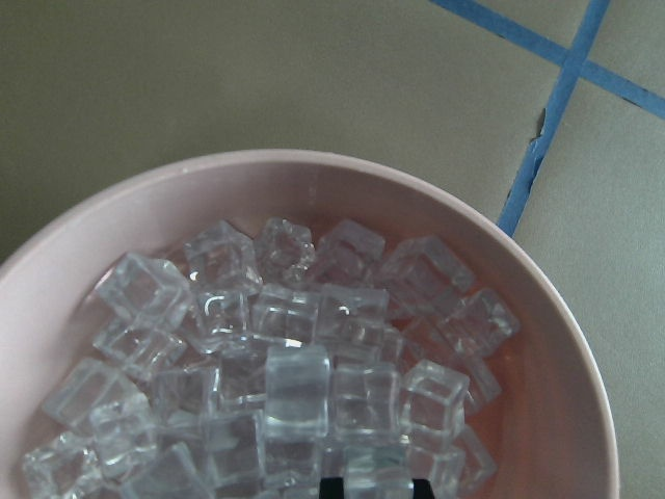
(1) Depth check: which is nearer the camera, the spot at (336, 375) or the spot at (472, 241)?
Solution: spot at (472, 241)
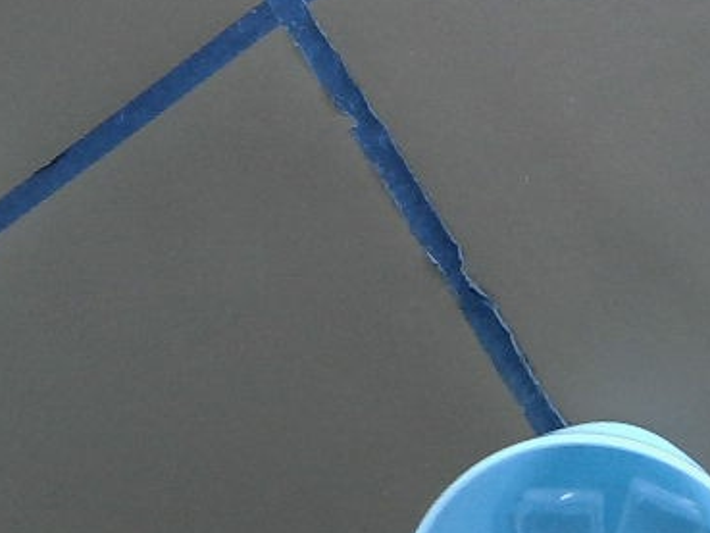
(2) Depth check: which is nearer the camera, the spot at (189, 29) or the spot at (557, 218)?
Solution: spot at (557, 218)
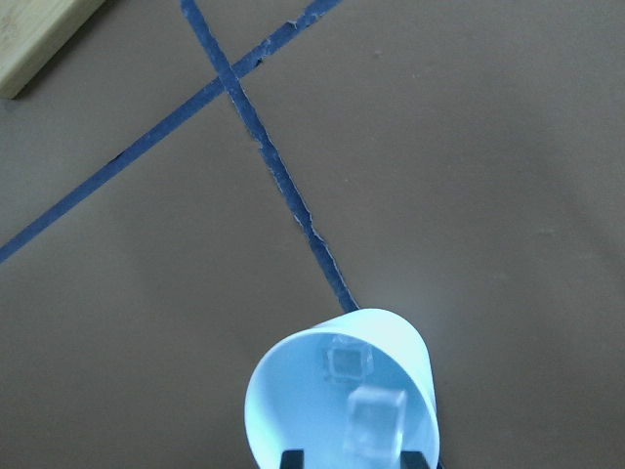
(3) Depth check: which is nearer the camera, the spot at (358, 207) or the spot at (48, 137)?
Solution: spot at (358, 207)
